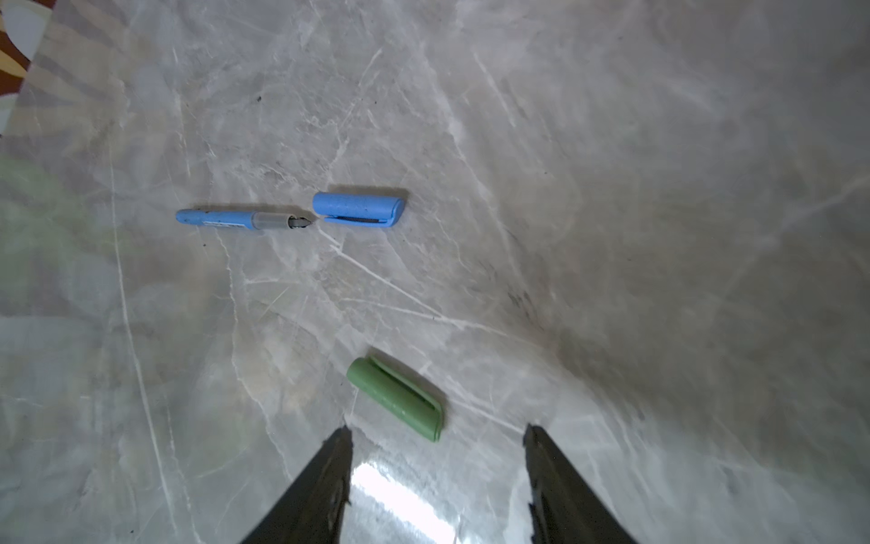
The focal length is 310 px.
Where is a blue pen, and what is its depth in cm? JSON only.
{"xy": [239, 220], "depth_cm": 20.8}
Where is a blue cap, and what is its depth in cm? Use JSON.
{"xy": [359, 209], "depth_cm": 17.9}
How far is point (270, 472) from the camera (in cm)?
18.8
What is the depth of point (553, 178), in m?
0.158
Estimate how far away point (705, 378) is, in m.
0.128
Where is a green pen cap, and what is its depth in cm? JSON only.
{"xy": [395, 398], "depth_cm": 15.9}
